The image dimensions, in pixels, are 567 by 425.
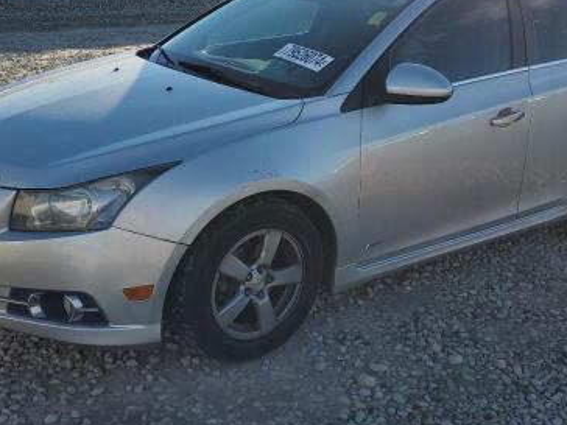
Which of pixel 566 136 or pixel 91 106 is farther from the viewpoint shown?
pixel 566 136

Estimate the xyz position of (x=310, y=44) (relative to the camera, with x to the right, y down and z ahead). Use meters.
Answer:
(0.13, -0.82, 3.88)

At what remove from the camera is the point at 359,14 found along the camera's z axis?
12.9ft

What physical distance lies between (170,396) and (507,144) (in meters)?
2.09

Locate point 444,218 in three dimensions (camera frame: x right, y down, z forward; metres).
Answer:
(0.80, 0.03, 3.97)

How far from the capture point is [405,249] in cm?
390

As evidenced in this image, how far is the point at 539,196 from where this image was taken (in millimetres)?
4425

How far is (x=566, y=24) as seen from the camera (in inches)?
176

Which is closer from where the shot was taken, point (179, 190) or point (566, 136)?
point (179, 190)

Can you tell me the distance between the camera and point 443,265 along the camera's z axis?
452 cm

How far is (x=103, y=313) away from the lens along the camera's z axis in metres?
3.16

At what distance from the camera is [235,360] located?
3.47 metres

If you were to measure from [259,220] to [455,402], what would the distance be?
3.62 feet

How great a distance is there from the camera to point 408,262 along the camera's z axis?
3.93 m

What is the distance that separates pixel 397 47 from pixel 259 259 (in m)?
1.21

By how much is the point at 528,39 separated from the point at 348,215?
1.55 meters

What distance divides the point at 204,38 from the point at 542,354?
2.38 meters

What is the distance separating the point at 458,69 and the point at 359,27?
1.79ft

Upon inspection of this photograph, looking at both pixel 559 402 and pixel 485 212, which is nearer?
pixel 559 402

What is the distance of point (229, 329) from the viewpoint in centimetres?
344

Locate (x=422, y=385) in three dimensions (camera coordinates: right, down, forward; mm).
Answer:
(593, 731, 3447)
